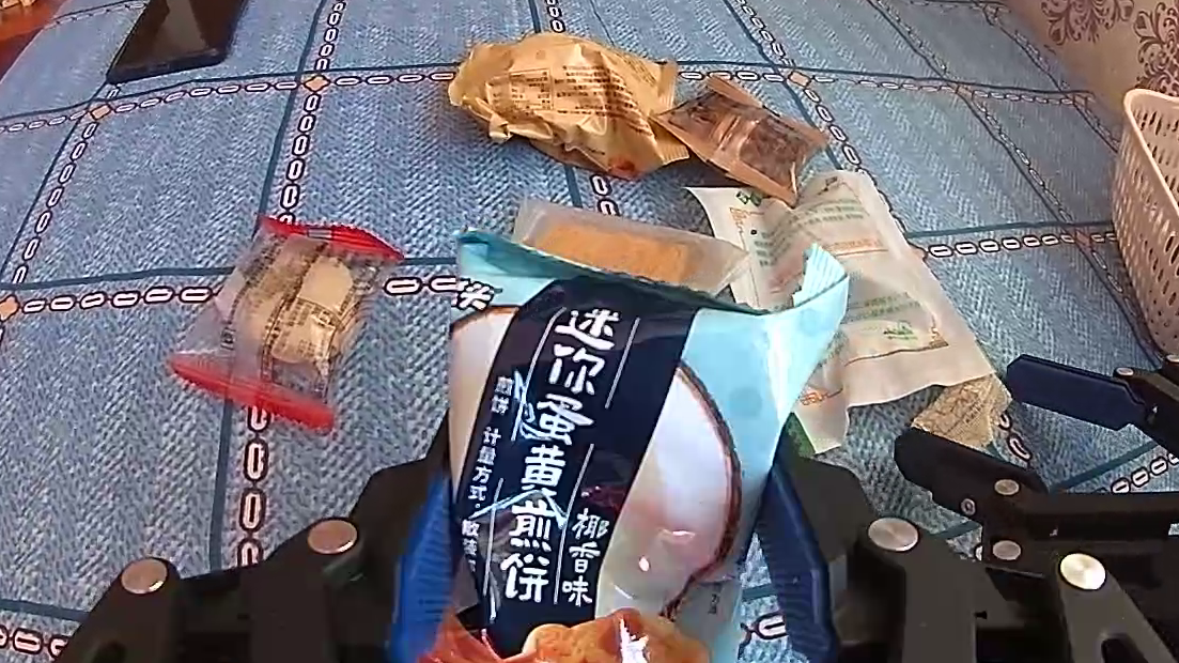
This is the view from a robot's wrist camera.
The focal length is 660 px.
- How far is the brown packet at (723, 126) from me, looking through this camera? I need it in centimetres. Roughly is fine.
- I'd say 26 cm.
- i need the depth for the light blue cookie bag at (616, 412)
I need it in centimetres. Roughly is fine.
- Roughly 9 cm from the viewpoint.
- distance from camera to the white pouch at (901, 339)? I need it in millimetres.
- Roughly 212 mm.
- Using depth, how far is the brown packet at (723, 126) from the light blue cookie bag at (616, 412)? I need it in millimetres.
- About 188 mm apart.
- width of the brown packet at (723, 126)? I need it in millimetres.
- 55 mm, roughly.
